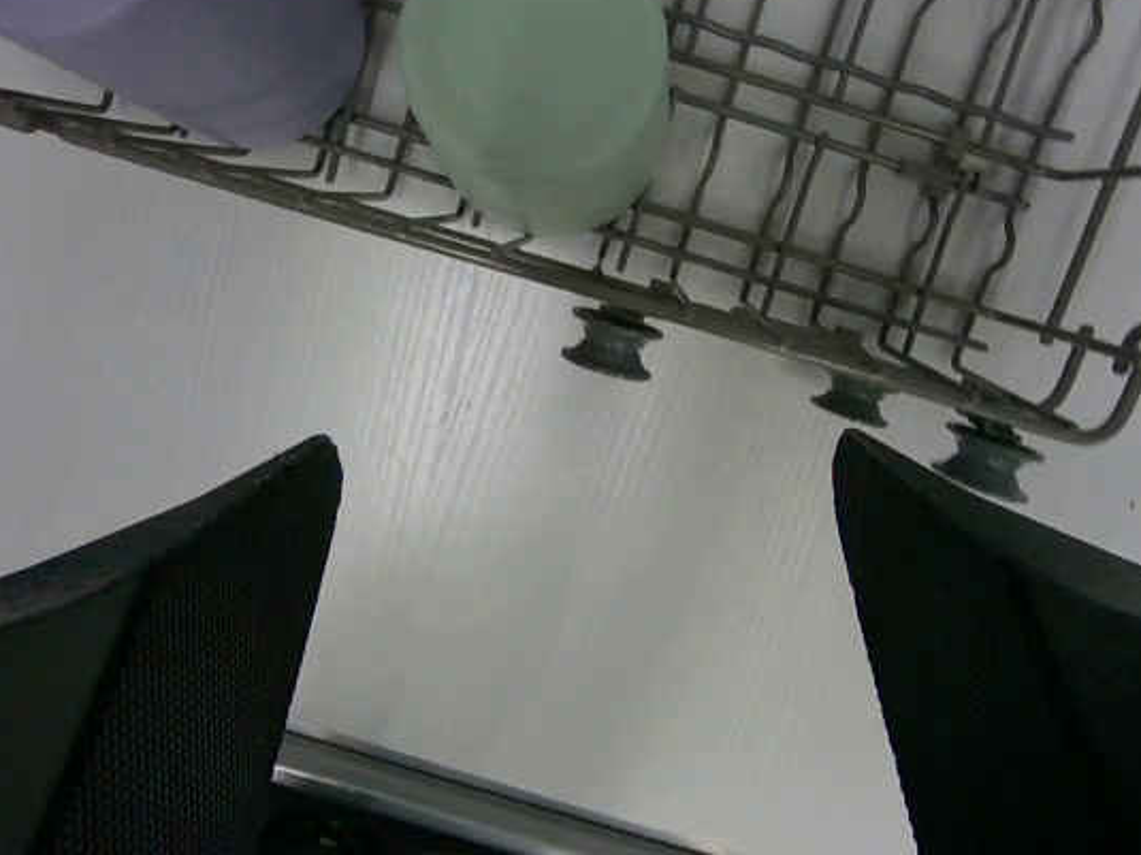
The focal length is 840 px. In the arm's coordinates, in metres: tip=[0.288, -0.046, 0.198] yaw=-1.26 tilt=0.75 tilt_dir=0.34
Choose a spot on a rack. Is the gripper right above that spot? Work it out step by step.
Rack: pixel (743, 248)
Going straight down, the gripper lands at: (593, 365)
Offset right in the picture ≈ 0.057 m
Offset up in the picture ≈ 0.034 m
Picture right, in the arm's axes = (cos(yaw), sin(yaw)) = (cos(-1.26), sin(-1.26)) = (0.306, -0.952)
Picture up, in the arm's axes = (-sin(yaw), cos(yaw)) = (0.952, 0.306)
Move = offset right * picture right + offset up * picture up = 0.057 * (0.306, -0.952) + 0.034 * (0.952, 0.306) = (0.050, -0.044) m
New position = tip + move = (0.288, -0.046) + (0.050, -0.044) = (0.338, -0.090) m
Length of the move = sqrt(0.050^2 + (-0.044)^2) = 0.067 m
Lined up (within 0.02 m)? 0.067 >= 0.02, so no
